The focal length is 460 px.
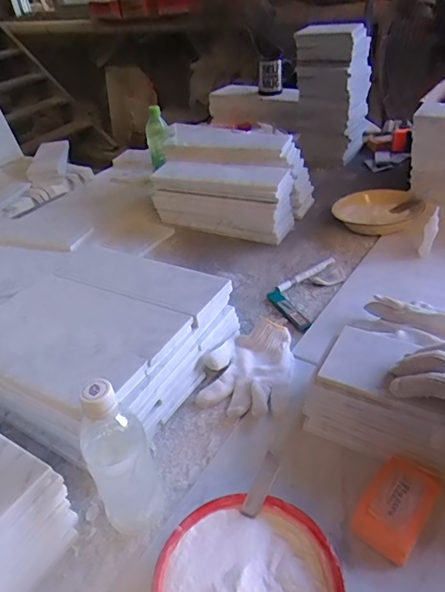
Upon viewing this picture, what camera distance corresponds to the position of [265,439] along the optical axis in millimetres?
574

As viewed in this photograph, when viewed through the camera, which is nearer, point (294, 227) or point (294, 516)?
point (294, 516)

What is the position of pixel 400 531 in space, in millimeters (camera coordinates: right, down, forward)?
(180, 238, 462)

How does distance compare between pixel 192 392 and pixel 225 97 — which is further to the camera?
pixel 225 97

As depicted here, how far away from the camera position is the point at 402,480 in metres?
0.488

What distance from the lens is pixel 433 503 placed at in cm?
47.4

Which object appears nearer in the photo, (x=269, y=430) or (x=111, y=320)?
(x=269, y=430)

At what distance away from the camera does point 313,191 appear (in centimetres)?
113.5

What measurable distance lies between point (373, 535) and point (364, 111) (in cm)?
116.3

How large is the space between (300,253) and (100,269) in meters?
0.411

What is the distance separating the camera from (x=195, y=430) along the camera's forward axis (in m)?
0.615

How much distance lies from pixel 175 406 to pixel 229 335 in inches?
5.95

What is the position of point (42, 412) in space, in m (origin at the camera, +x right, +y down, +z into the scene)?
(-0.225, 0.146, 0.571)

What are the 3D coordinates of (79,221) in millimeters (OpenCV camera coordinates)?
(-349, -181, 1115)

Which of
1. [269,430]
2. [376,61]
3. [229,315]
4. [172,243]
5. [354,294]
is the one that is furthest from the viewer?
[376,61]

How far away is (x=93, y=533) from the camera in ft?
1.681

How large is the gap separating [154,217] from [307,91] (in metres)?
0.547

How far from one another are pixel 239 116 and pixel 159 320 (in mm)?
1119

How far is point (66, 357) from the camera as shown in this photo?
61.6 centimetres

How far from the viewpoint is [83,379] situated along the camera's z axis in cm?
57.7

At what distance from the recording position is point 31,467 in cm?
45.7

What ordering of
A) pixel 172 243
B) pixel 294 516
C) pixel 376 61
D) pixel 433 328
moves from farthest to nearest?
pixel 376 61
pixel 172 243
pixel 433 328
pixel 294 516

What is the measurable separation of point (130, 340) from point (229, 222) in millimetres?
456
